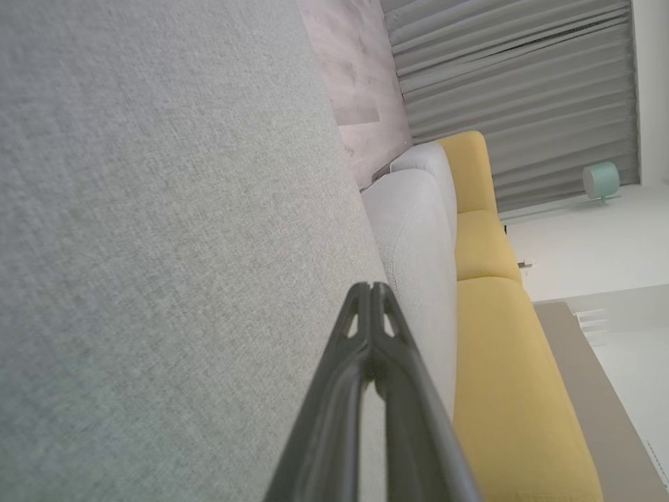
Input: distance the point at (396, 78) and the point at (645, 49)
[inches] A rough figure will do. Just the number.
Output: 84
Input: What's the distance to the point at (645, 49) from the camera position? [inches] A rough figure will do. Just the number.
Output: 102
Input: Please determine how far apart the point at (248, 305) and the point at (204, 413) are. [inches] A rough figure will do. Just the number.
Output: 2
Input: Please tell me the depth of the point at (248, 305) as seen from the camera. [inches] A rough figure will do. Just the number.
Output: 7
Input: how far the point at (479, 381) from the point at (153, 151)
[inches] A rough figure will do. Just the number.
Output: 44
